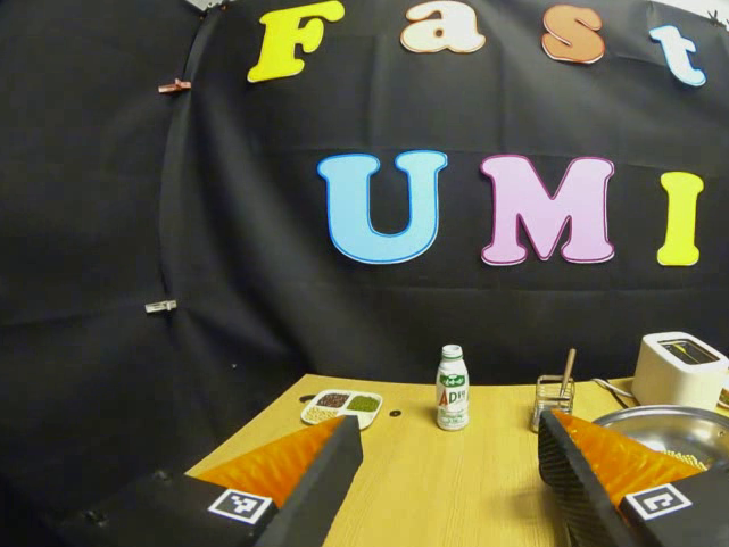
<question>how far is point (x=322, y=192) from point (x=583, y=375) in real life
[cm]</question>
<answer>90.0</answer>
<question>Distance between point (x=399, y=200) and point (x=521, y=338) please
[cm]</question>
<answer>51.4</answer>
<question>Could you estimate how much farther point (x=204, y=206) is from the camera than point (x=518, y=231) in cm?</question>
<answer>16.3</answer>
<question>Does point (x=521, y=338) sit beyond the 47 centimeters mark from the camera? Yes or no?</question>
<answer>yes</answer>
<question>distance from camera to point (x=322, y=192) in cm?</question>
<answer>92.8</answer>
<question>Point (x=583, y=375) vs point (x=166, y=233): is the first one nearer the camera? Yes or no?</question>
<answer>yes</answer>
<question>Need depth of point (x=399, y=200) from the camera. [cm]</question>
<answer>88.8</answer>
